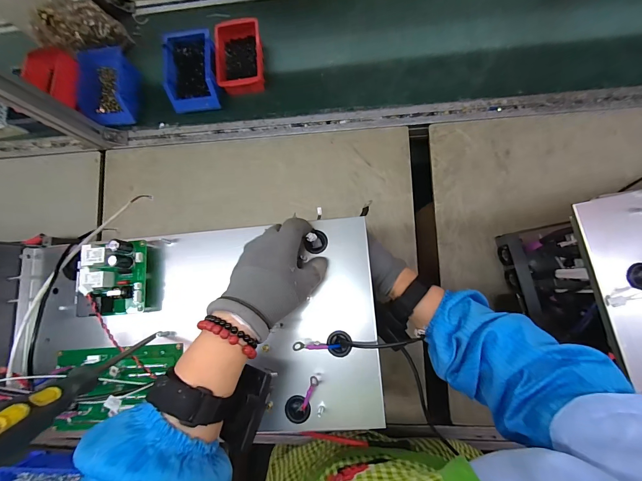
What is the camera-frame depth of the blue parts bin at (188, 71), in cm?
68.1
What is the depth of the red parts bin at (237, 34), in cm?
67.9
